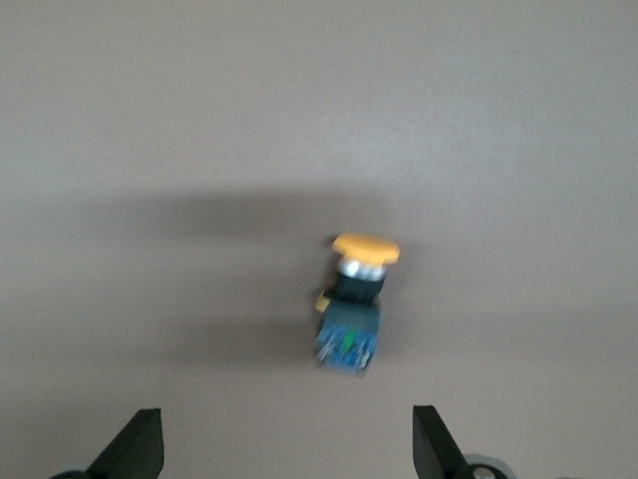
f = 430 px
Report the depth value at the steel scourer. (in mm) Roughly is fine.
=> This image doesn't seem to have a steel scourer in it.
